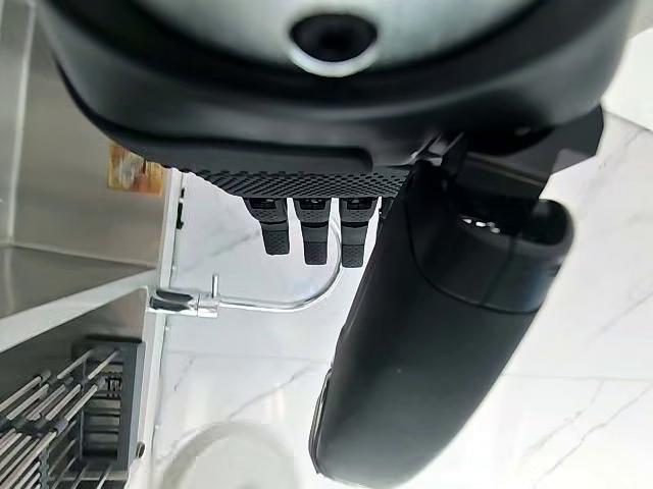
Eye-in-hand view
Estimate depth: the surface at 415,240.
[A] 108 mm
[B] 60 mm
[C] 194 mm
B
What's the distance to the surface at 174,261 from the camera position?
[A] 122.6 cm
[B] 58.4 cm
B
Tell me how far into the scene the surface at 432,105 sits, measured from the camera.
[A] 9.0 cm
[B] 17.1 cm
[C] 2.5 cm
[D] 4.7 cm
D
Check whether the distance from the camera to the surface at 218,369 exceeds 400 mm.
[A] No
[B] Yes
B
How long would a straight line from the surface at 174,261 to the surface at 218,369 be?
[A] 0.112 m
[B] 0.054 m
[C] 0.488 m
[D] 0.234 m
D
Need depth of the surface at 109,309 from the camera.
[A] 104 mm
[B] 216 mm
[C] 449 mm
C
